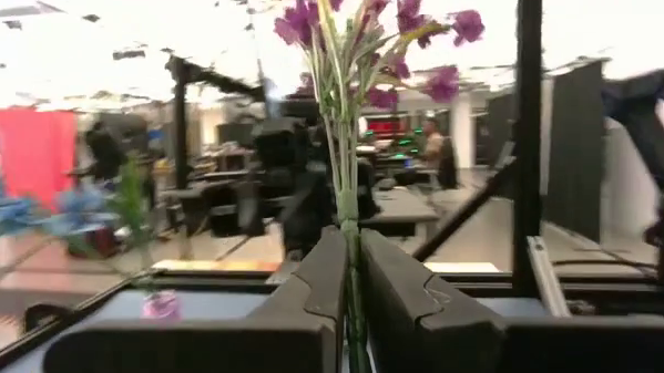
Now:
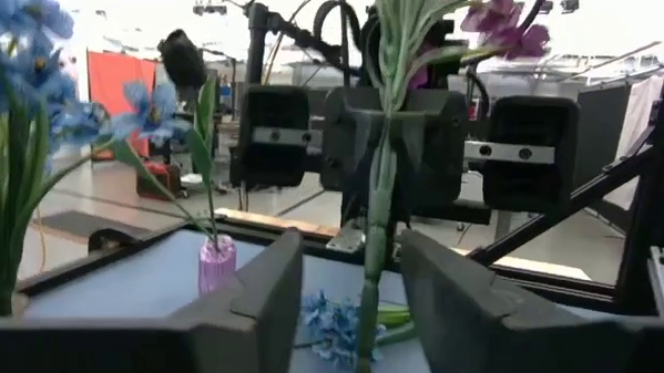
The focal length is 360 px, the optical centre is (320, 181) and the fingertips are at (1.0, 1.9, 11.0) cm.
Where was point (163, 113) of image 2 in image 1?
[94, 206]
